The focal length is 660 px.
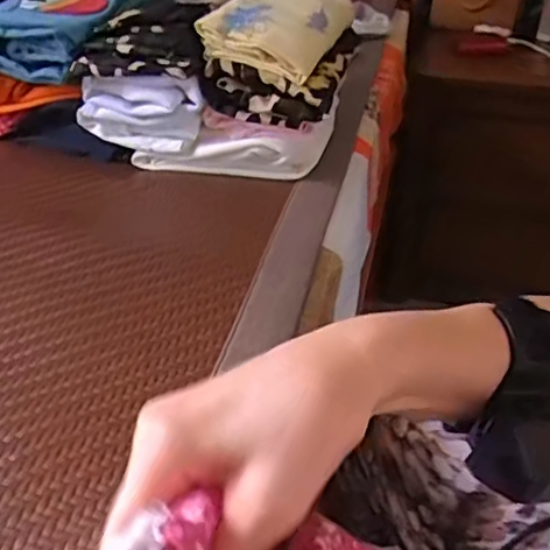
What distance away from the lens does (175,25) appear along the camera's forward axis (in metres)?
0.595

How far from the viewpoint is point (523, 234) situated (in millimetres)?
1321

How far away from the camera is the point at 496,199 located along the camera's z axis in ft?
4.181

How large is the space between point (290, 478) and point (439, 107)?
1023 millimetres

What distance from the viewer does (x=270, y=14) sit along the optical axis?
2.021ft

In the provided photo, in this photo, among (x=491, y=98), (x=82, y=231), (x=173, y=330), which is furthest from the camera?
(x=491, y=98)

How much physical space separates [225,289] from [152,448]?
282 mm

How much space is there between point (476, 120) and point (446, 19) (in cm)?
19.4

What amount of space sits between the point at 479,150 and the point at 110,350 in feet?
3.064

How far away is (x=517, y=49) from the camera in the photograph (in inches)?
44.04

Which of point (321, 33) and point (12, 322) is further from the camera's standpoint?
point (321, 33)

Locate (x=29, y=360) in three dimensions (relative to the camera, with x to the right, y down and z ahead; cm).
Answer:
(-16.3, 5.7, 43.9)

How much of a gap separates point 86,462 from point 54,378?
7.6 cm

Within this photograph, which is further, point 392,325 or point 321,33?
point 321,33

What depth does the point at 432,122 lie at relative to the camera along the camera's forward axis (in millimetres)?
1190

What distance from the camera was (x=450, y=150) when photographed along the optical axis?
123.6cm

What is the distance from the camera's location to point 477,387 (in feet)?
0.980

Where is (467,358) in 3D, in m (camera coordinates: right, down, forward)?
(0.084, 0.036, 0.288)

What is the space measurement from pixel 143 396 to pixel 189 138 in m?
0.309

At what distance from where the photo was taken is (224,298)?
50.2cm

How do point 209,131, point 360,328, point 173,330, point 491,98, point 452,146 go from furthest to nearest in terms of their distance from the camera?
point 452,146
point 491,98
point 209,131
point 173,330
point 360,328

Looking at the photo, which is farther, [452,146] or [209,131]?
[452,146]

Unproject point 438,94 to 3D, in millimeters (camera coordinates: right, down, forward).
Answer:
(278, -306, 1118)
